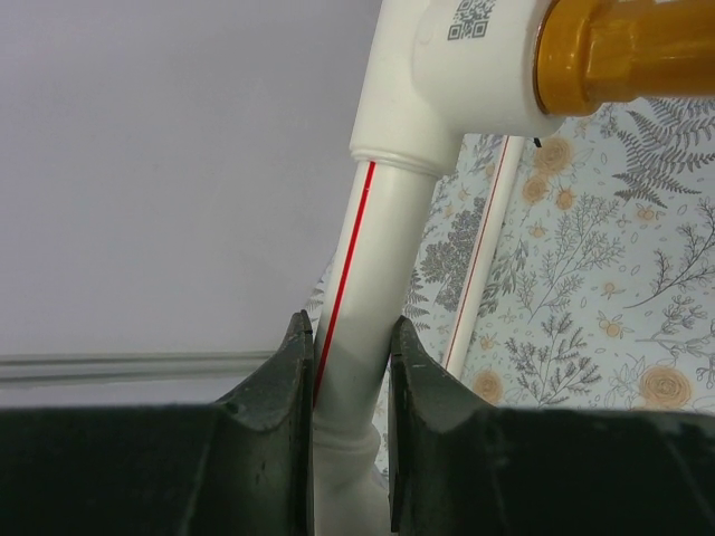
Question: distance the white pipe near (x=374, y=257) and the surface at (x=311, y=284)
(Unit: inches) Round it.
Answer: 26 inches

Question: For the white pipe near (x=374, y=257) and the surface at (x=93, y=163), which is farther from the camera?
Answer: The surface at (x=93, y=163)

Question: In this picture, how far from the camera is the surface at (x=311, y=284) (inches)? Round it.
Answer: 30 inches

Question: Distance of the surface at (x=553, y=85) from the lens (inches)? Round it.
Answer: 4 inches

